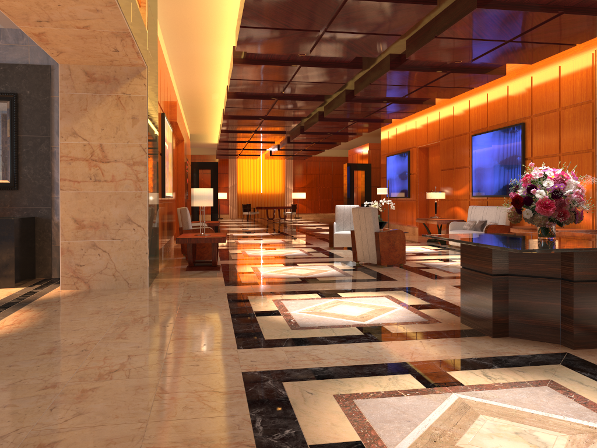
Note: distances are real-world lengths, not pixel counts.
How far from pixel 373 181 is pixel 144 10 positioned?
16666 millimetres

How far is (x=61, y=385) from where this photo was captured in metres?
3.02

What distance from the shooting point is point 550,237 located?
435 centimetres

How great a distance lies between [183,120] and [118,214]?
1242 cm

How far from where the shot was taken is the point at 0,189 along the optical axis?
7.07 meters

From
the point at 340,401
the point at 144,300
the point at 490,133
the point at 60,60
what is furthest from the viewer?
the point at 490,133

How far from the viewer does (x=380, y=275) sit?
293 inches

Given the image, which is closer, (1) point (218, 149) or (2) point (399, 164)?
(2) point (399, 164)

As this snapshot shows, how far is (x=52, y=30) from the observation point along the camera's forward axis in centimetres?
501

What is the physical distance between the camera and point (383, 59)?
9.11 m

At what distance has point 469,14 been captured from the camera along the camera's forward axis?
6136 millimetres

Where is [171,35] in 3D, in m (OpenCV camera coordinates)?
(-2.39, -3.15, 9.69)

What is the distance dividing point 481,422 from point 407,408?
36cm

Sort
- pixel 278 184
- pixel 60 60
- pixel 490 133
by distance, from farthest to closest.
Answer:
pixel 278 184 > pixel 490 133 > pixel 60 60

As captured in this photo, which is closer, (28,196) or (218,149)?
(28,196)

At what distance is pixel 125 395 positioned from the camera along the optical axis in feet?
9.44

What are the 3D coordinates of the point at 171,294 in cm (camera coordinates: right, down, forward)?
(-147, 105, 597)

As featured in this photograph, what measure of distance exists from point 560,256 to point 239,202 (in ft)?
89.9

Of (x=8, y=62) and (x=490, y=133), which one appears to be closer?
(x=8, y=62)

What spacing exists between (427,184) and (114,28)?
11.9 meters

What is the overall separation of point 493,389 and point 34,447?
2.36m

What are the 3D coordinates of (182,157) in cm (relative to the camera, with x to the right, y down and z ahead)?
(-318, -127, 1420)

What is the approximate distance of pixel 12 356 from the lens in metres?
3.61
